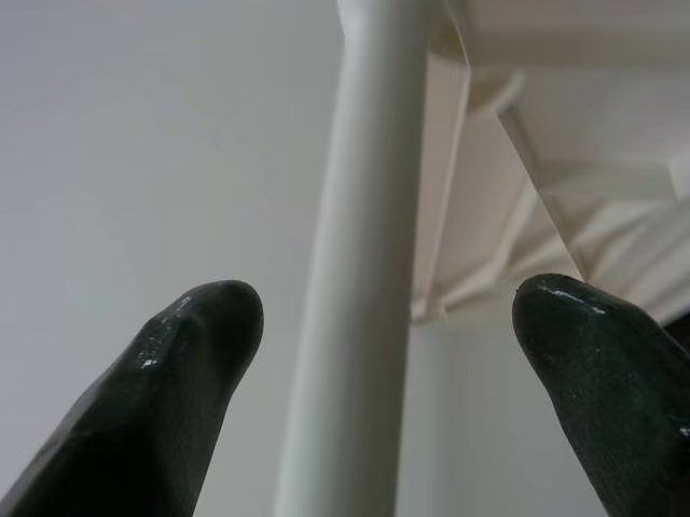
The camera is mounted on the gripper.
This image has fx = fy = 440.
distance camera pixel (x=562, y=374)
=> 0.082 m.
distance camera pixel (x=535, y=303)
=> 0.091 m.
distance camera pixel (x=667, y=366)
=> 0.060 m.
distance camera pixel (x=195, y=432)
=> 0.070 m.
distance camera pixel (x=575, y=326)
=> 0.077 m.
